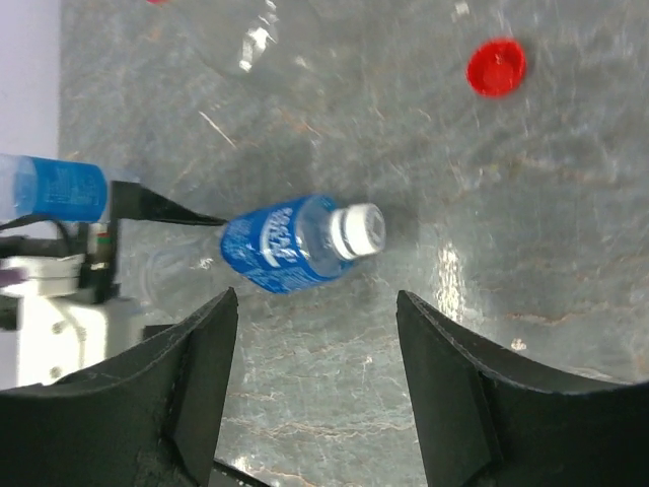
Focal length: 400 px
1. Suppose the left side of the image were blacked out. Would the small red plastic cap @ 497,66 be hidden?
a: no
b: yes
a
2. From this camera angle, which side of the white cap @ 359,223 should you search to find the small red plastic cap @ 497,66: right or left?
a: right
b: left
a
